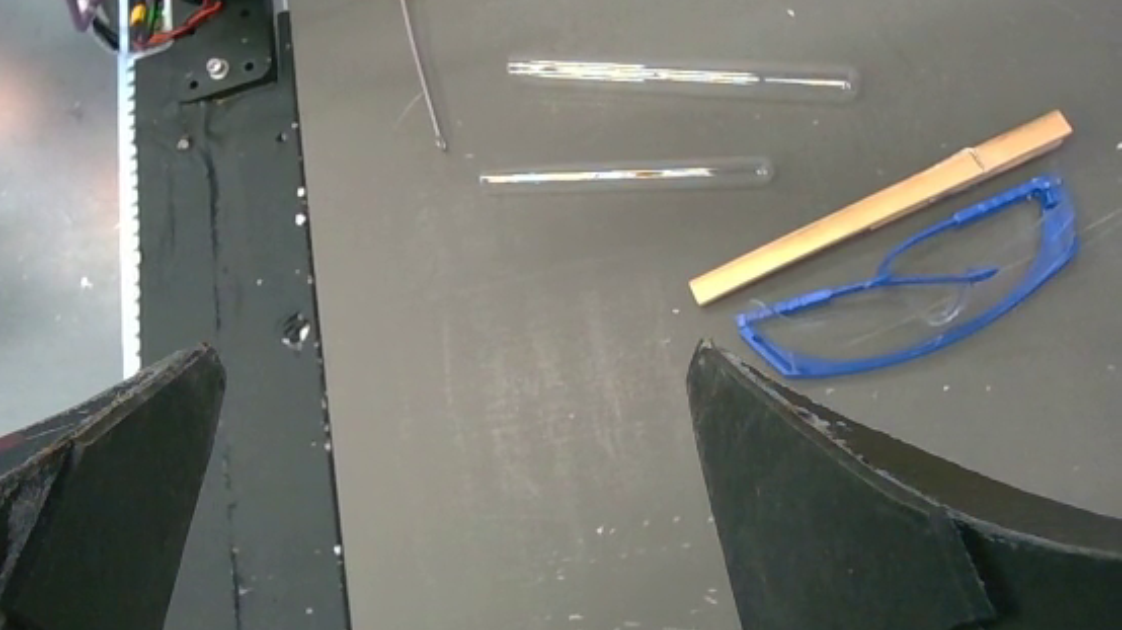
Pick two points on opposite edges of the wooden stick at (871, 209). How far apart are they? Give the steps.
Physical size ≈ 17.9 cm
Opposite edges: (690, 290), (1068, 123)
Apparent size = √((1068 - 690)² + (290 - 123)²) = 413 px
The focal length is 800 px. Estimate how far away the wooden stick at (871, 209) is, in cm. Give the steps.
Distance = focal length · physical size / apparent size = 800 · 17.9 / 413 = 34.7 cm
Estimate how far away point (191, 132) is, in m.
0.503
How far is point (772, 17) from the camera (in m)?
0.415
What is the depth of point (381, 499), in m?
0.412
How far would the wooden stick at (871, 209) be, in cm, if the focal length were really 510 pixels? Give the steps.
Distance = focal length · physical size / apparent size = 510 · 17.9 / 413 = 22.1 cm
